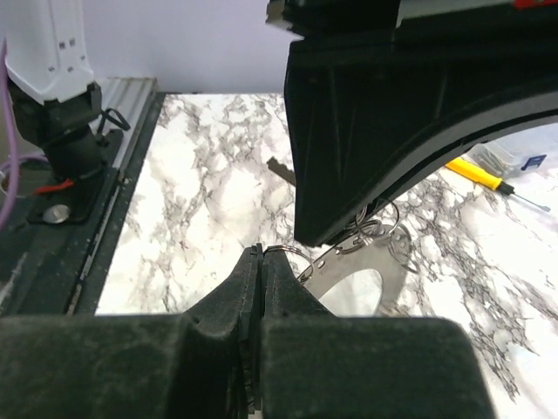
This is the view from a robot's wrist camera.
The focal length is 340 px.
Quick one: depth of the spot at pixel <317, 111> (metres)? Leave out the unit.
0.136

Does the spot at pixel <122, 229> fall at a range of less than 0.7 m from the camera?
Yes.

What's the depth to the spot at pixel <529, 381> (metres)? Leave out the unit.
0.301

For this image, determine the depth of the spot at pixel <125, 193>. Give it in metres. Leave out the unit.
0.456

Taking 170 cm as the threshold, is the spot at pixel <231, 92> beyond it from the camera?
No.

